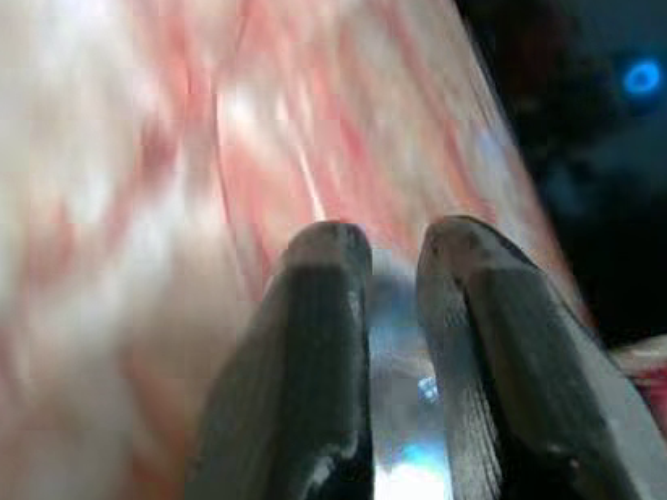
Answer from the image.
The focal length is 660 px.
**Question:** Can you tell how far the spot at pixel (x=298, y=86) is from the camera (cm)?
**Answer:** 26.0 centimeters

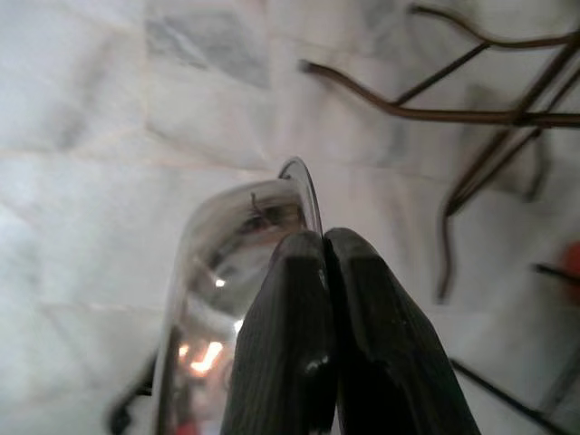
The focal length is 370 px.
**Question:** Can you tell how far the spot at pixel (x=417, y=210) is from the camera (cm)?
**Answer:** 87.2 centimeters

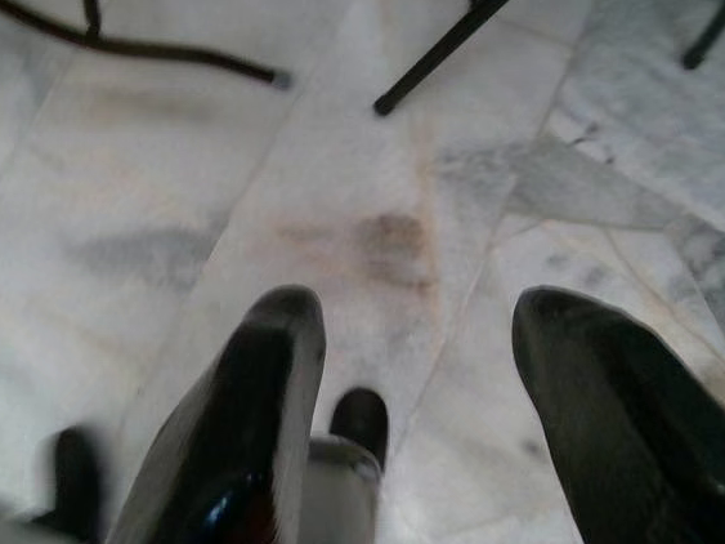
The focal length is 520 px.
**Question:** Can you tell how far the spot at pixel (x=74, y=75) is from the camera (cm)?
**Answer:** 71.4 centimeters

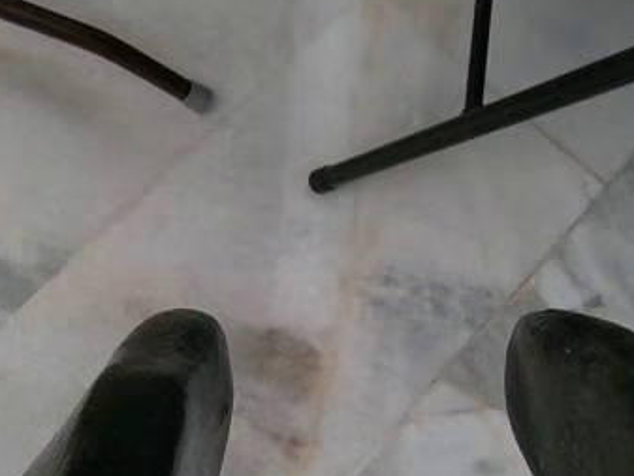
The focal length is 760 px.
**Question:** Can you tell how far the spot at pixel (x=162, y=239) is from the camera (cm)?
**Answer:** 69.2 centimeters

